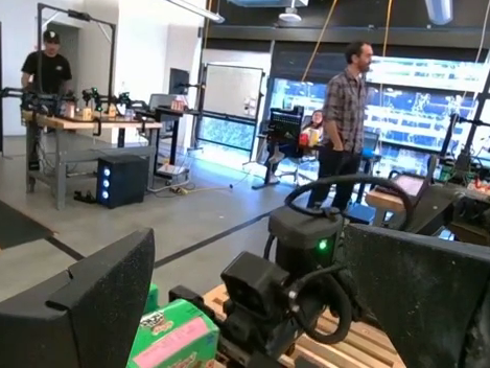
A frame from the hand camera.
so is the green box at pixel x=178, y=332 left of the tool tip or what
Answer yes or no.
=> Yes
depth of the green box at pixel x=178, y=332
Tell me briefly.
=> 21.1 centimetres or so.
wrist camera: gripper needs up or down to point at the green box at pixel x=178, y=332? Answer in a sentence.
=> Camera frame says down.
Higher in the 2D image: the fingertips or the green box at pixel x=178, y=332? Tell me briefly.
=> The fingertips are higher in the 2D image.
